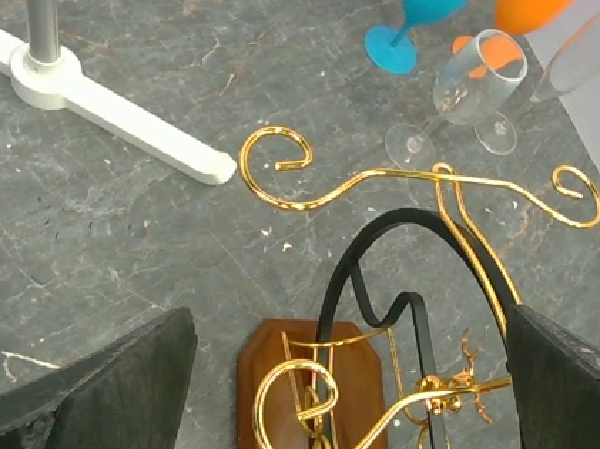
Between the point at (119, 374) and the point at (421, 93), what's closest to the camera? -> point at (119, 374)
Between the point at (422, 288) and the point at (60, 302), what's closest to the camera? -> point at (60, 302)
Between the point at (80, 233) and the point at (89, 23), what's closest to the camera? -> point at (80, 233)
